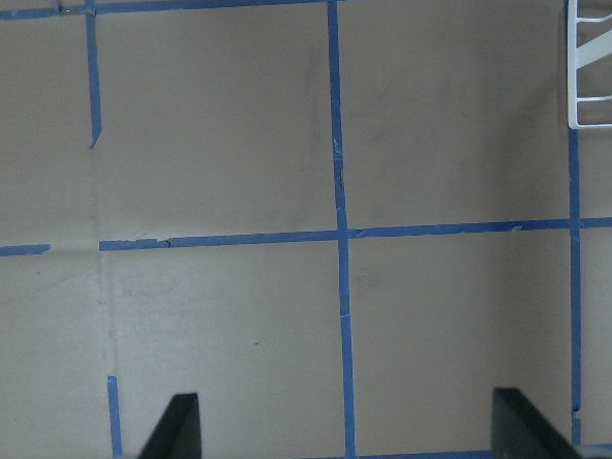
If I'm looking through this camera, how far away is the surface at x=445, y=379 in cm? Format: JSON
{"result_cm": 50.1}
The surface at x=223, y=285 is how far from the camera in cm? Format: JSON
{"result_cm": 49.8}
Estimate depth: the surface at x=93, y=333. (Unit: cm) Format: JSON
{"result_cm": 50.2}
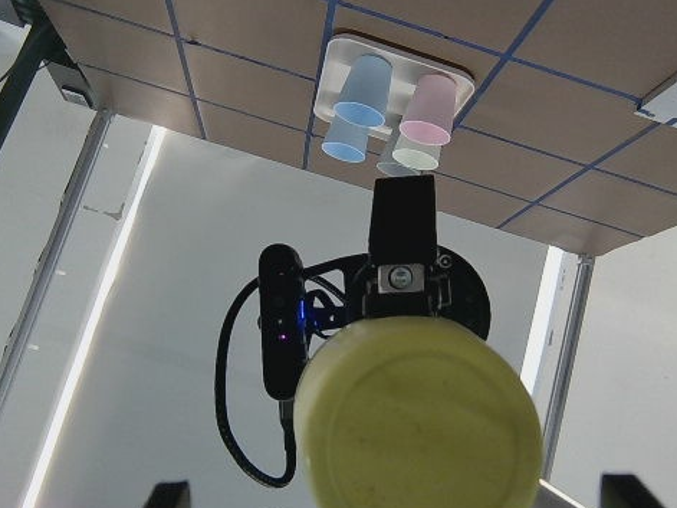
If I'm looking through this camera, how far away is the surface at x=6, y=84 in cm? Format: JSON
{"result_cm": 123.0}
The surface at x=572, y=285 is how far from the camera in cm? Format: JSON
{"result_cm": 166.1}
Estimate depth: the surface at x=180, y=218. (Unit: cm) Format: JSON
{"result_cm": 240.0}
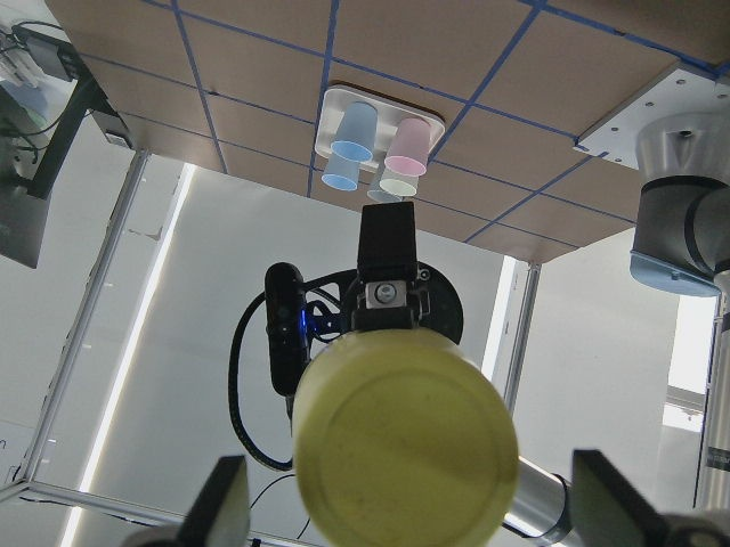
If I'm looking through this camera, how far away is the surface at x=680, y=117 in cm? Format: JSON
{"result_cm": 73.4}
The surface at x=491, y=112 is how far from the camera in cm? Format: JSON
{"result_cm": 86.8}
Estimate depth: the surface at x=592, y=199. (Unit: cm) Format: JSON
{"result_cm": 108.3}
